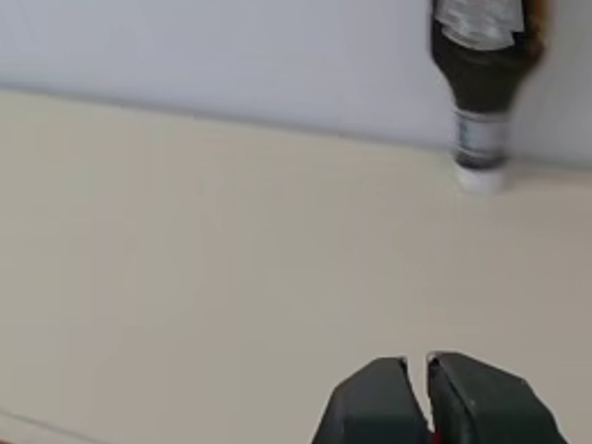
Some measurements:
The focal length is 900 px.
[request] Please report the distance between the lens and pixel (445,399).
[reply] Its depth is about 8.5 cm.
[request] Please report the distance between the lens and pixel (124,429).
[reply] Its depth is about 39.6 cm.
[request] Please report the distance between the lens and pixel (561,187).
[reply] Its depth is about 62.1 cm.
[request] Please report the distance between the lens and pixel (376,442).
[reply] Its depth is about 7.4 cm.
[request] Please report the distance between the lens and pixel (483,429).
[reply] Its depth is about 7.6 cm.
